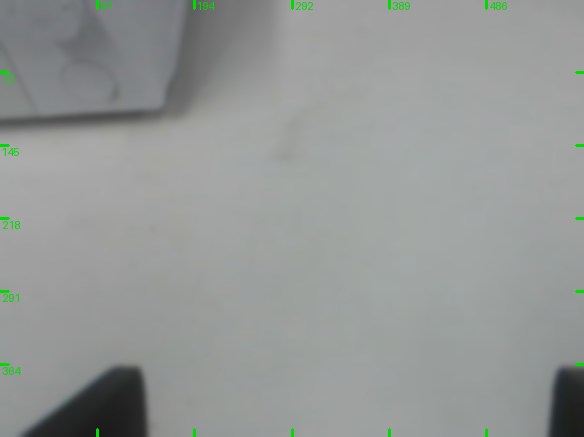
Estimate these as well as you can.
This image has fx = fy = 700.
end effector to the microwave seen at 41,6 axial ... 35.5 centimeters
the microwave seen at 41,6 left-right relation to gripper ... Left
